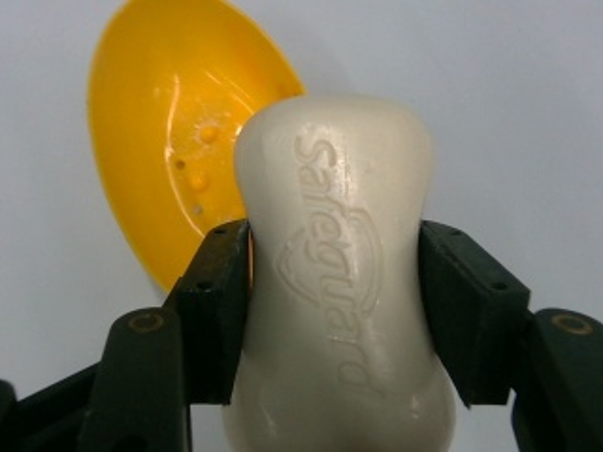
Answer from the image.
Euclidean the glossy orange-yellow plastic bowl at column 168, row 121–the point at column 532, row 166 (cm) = 17.6
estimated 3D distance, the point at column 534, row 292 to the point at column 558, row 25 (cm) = 14.4
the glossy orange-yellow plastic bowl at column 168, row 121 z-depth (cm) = 16.5
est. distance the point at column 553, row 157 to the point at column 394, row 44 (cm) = 9.9
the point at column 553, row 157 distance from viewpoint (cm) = 20.9
